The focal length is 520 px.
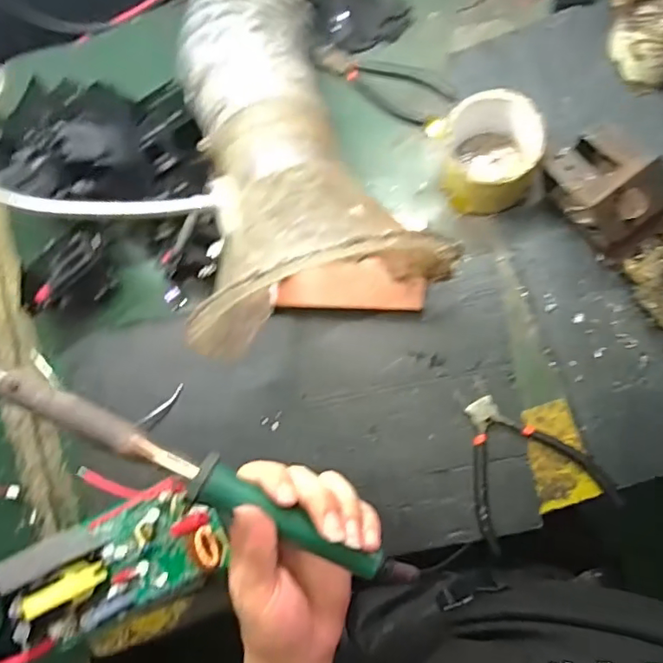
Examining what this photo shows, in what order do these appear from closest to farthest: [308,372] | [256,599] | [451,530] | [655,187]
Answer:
[256,599]
[655,187]
[451,530]
[308,372]

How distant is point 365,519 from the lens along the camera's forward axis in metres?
0.328

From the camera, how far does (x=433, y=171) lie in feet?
1.662

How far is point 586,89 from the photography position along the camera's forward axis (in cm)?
47.9

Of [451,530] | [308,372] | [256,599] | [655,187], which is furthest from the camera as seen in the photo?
[308,372]

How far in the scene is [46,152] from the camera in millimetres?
480

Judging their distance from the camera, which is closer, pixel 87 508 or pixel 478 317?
pixel 478 317

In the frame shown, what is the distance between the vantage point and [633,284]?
441 millimetres

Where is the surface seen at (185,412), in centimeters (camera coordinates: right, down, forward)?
(-13.5, 7.8, 51.6)

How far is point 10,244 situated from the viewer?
586 millimetres

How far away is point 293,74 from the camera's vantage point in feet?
1.411

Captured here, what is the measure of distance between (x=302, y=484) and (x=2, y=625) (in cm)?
36.6

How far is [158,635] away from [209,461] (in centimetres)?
28.0

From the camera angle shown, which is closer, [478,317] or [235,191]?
[235,191]

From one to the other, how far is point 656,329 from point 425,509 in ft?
0.866

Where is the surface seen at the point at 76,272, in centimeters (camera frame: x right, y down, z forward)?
(-22.5, -5.2, 50.3)

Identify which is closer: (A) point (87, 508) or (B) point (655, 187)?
(B) point (655, 187)

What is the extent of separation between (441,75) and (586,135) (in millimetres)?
157

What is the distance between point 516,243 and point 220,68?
11.47 inches

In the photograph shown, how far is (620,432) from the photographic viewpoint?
432 millimetres

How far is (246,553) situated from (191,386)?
0.237 meters

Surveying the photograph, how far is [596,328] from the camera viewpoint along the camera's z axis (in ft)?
1.480

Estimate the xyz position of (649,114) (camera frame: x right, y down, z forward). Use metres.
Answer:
(0.303, -0.206, 0.467)
